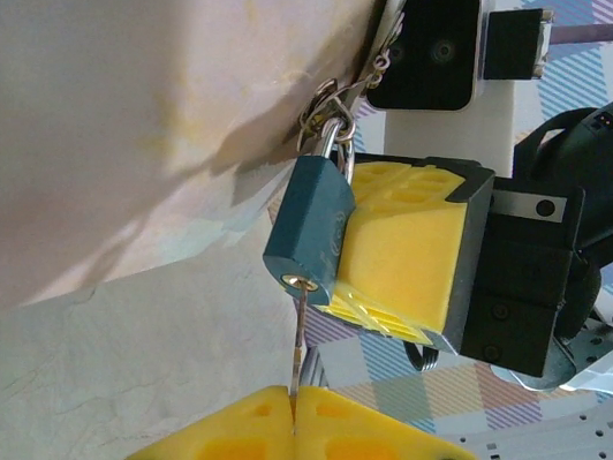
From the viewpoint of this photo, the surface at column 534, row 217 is 16 cm away.
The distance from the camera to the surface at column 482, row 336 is 15 cm.
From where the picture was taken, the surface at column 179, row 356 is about 33 cm away.
